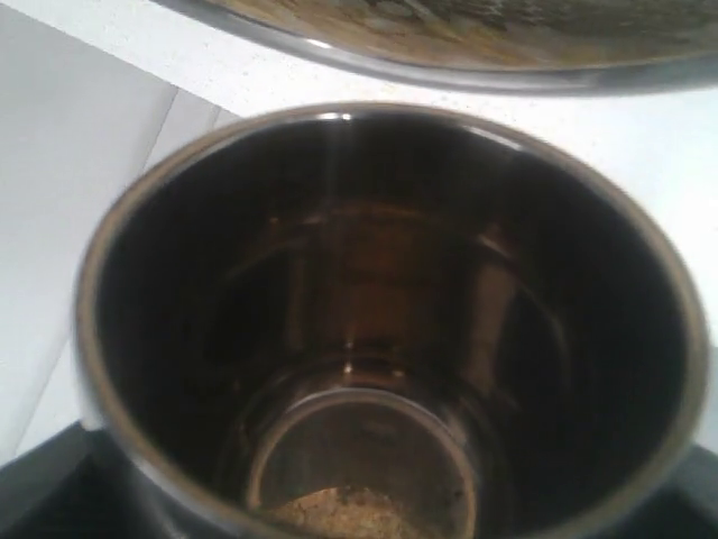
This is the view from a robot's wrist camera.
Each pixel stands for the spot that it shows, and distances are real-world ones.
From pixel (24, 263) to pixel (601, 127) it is 772mm.
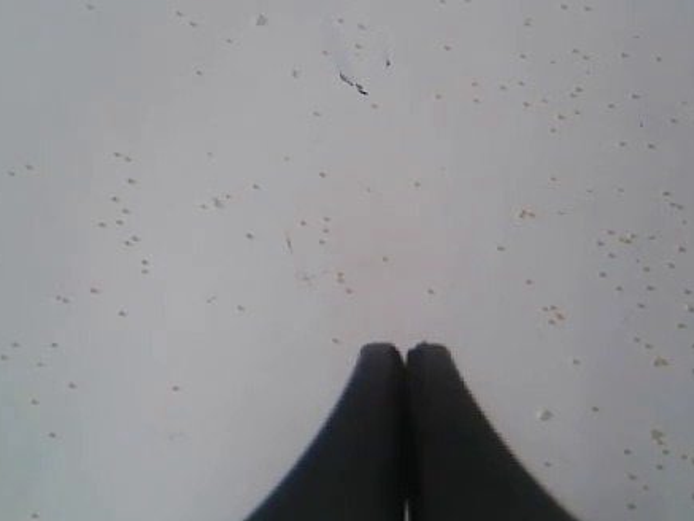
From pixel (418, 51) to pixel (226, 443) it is 169mm.
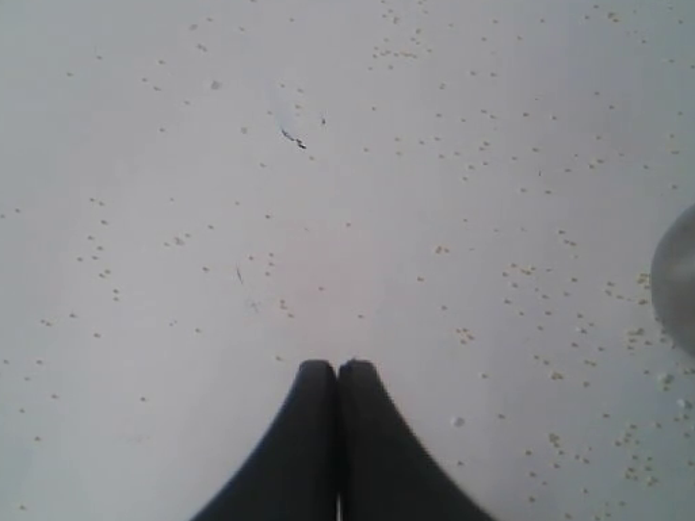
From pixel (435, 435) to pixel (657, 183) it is 153mm.
